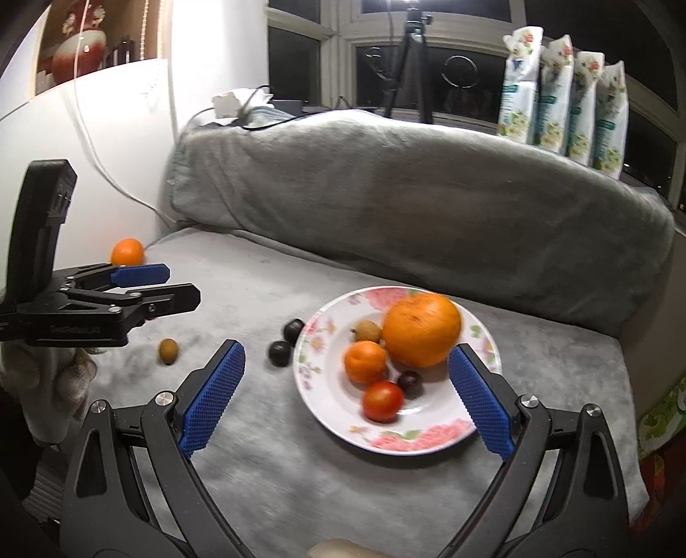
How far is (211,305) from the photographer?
1.002 ft

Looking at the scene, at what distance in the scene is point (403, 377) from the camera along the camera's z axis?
7.94 inches

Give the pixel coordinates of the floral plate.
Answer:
(398, 441)

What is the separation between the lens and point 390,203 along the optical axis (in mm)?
290

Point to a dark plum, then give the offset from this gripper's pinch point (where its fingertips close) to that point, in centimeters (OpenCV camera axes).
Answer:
(410, 383), offset (5.2, 5.5, 6.7)

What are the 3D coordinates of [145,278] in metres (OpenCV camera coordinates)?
(-0.183, 0.007, 0.192)

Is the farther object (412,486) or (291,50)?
(291,50)

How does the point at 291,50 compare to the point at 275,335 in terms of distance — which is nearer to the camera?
the point at 275,335

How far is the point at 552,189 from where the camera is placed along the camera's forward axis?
0.662 ft

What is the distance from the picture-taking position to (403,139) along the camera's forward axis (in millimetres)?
252

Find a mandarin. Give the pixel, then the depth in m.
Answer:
(365, 361), 0.203 m

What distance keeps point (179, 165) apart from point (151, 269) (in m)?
0.34

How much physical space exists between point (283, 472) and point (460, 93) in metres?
1.65

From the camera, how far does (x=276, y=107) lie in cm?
38.1

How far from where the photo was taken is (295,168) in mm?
320

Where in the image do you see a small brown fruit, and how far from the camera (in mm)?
[367,331], 239 mm

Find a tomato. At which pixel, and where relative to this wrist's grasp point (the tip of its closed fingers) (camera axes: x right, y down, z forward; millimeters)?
[383, 400], offset (28, 60, 49)

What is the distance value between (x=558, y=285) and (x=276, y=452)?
345mm

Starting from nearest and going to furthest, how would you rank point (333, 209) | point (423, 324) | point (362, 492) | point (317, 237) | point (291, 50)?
1. point (362, 492)
2. point (423, 324)
3. point (333, 209)
4. point (317, 237)
5. point (291, 50)

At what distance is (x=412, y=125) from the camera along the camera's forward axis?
10.02 inches

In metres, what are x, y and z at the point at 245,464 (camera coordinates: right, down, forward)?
(-0.075, 0.148, 0.151)
